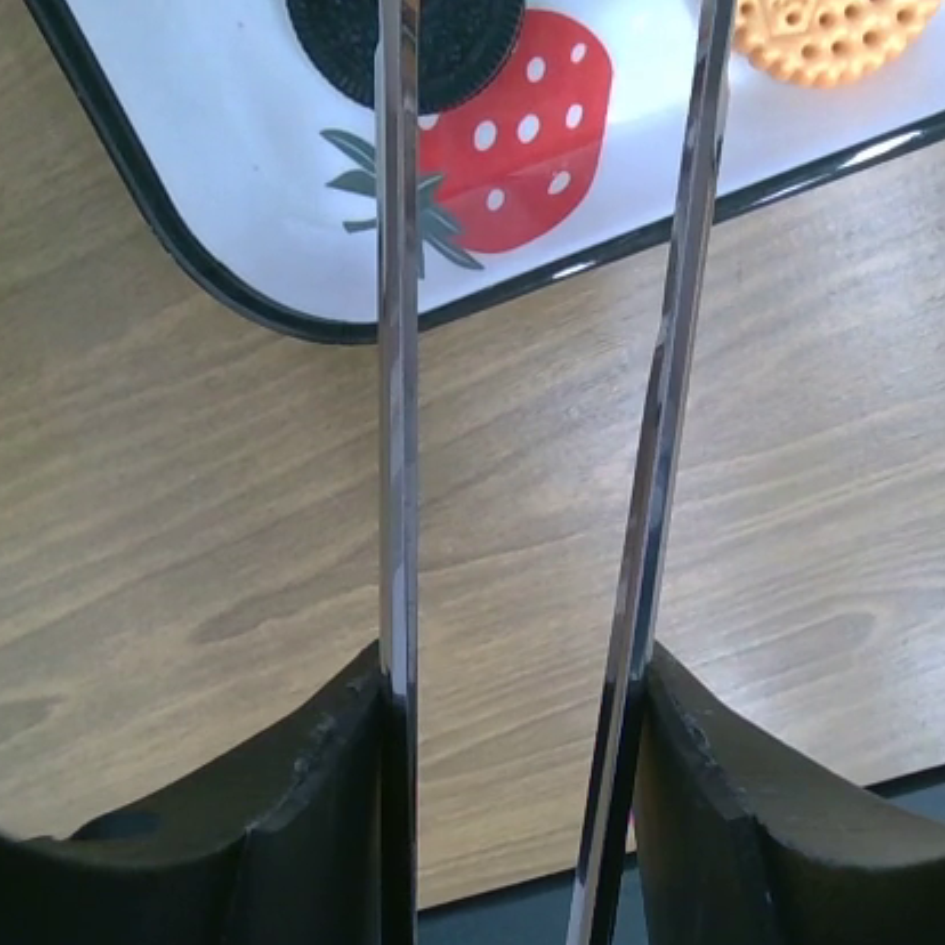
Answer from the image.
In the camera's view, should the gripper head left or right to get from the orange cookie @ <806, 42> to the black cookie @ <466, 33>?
left
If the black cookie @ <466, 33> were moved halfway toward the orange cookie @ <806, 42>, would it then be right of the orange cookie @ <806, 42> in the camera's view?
no
